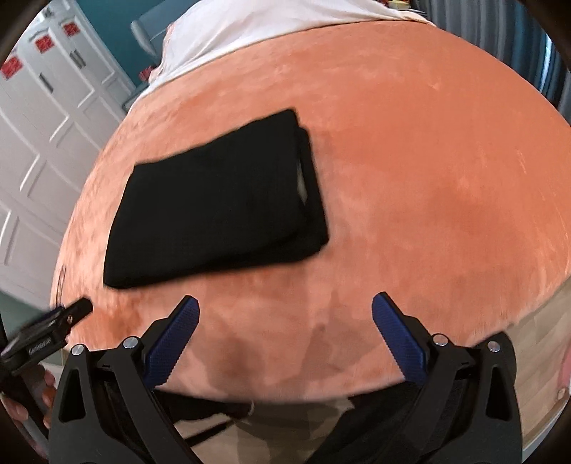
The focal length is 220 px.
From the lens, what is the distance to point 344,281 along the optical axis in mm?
191

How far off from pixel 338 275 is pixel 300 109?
0.960 ft

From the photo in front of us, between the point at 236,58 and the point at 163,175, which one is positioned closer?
the point at 163,175

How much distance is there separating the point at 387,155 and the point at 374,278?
15.8 centimetres

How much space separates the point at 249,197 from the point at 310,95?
0.285 m

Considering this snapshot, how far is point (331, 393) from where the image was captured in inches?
5.83

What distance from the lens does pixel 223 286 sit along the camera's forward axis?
0.225 metres

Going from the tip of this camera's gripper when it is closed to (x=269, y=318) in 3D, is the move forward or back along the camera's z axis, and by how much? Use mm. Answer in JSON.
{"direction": "forward", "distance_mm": 66}

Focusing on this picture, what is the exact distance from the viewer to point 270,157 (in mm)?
214

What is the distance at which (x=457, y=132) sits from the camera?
0.743ft

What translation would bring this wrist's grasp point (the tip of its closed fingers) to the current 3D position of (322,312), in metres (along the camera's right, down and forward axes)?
(0.035, 0.034, 0.056)

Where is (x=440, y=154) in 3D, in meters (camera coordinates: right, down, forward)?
(0.208, -0.103, 0.220)

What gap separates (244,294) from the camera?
0.702 ft

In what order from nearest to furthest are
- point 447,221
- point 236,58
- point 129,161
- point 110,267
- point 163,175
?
point 447,221
point 110,267
point 163,175
point 129,161
point 236,58

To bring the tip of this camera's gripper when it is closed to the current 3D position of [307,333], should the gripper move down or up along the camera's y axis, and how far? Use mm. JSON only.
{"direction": "down", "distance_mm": 53}

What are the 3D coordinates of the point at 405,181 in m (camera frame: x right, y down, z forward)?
(0.141, -0.059, 0.218)

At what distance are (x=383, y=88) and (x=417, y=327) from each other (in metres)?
0.415

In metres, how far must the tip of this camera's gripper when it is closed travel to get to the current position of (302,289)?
0.075

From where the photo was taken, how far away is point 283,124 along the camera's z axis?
230 millimetres

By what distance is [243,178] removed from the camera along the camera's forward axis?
0.705 feet

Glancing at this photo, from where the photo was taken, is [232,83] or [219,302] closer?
[219,302]

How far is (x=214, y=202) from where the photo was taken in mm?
215

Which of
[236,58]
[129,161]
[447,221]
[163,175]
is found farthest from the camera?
[236,58]

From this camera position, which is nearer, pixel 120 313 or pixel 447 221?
pixel 447 221

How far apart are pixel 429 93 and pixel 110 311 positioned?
687 mm

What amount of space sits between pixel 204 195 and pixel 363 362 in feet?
0.737

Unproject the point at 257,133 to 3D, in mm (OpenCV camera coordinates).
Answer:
(-29, -116, 238)
